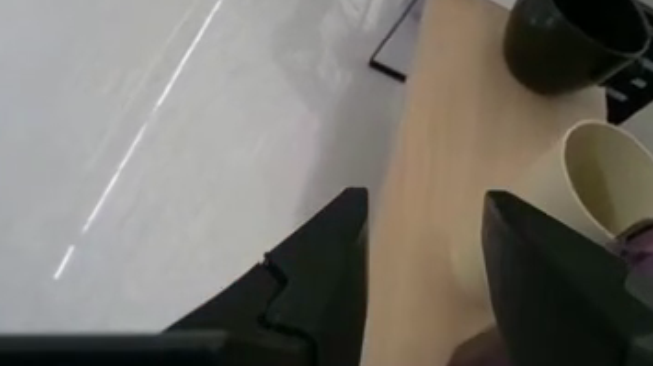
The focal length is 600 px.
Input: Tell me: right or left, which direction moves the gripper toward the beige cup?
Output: Right.
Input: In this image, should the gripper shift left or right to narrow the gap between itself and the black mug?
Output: Right.
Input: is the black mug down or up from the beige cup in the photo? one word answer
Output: Up.
